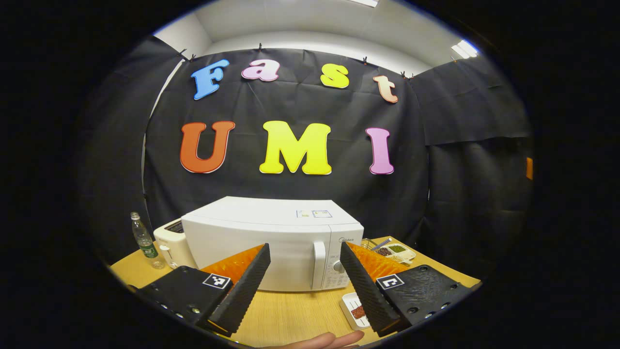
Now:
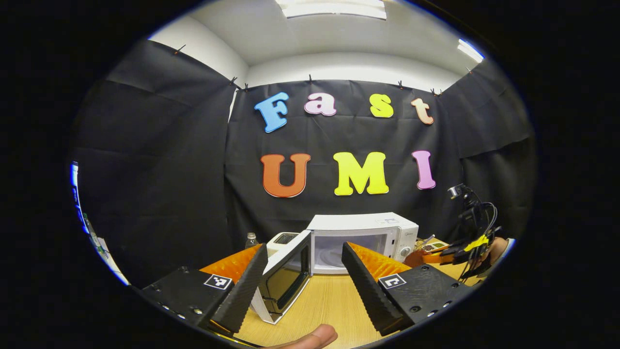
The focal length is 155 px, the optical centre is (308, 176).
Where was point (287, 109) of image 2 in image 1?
[223, 75]
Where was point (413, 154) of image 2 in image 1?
[368, 131]
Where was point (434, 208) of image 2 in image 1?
[391, 199]
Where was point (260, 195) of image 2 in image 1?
[177, 170]
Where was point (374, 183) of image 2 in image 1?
[312, 160]
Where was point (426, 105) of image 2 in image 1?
[391, 84]
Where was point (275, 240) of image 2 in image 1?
[168, 227]
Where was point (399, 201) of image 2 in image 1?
[345, 187]
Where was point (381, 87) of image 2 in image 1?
[340, 59]
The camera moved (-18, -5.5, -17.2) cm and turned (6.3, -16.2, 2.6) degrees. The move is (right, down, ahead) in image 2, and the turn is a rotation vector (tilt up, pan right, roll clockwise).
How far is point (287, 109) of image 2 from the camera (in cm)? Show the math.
Match in image 1: (223, 75)
Lens distortion: too large to triangulate
Depth by eye: about 99.5 cm
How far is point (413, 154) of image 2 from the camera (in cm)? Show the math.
Match in image 1: (368, 131)
Lens distortion: too large to triangulate
Depth by eye: about 86.0 cm
